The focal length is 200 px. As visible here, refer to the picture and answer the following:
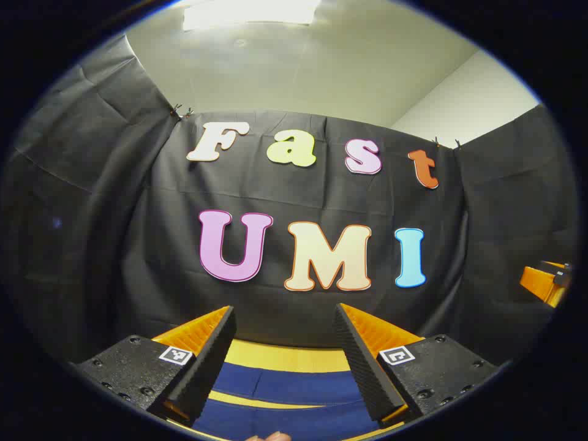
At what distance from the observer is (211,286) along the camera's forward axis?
0.75 metres

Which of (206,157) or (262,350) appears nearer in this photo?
(262,350)

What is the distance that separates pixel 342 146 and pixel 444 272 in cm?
83.3

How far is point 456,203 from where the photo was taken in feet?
2.58

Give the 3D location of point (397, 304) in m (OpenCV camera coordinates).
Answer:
(0.448, 0.409, 0.710)

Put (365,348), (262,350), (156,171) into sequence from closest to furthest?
(365,348), (262,350), (156,171)

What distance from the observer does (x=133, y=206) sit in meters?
0.76

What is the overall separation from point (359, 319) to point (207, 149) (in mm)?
969

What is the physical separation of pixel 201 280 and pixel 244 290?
194mm

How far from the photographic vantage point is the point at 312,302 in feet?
2.37

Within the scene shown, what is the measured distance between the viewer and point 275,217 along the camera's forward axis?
2.521 ft

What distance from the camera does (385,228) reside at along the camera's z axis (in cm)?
76.2

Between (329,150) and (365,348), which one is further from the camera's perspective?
(329,150)

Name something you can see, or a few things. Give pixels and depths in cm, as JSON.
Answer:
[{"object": "table", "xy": [288, 357], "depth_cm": 58.8}]

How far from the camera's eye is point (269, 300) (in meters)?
0.73

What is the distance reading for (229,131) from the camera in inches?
33.72

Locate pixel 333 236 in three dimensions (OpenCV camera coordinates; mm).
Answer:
(153, 69, 761)

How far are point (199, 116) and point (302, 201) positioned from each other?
833mm
